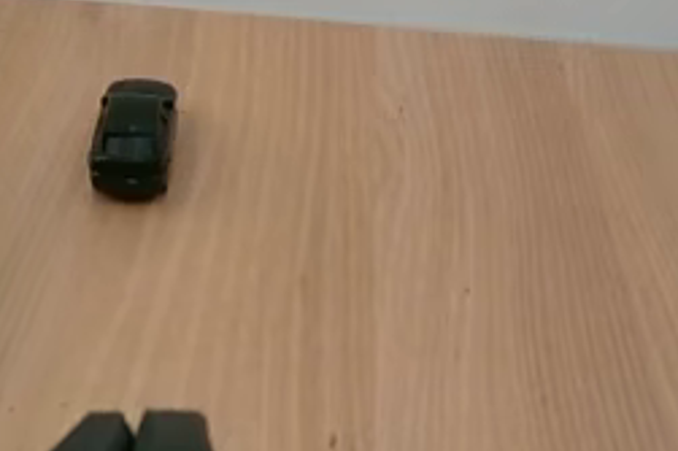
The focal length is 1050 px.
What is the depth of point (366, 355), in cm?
31.1
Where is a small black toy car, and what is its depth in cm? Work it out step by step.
Location: (136, 109)
Opposite edges: (95, 133), (170, 143)
Apparent size = sqrt((170 - 95)**2 + (143 - 133)**2) = 76 px
Real size ~ 2.7 cm
Distance from the camera = focal length * real size / apparent size = 1050 * 2.7 / 76 = 37.3 cm
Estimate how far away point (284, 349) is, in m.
0.311
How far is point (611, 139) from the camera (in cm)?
41.6
